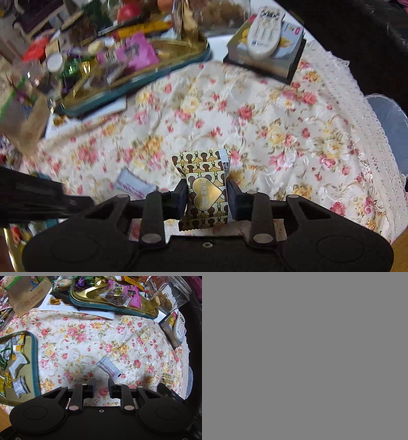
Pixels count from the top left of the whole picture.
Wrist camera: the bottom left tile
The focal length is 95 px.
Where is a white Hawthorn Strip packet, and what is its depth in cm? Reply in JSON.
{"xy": [108, 368], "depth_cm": 22.1}
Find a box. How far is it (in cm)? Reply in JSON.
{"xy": [169, 331], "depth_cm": 26.5}
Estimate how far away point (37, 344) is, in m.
0.205
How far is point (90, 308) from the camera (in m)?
0.225
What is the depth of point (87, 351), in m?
0.228
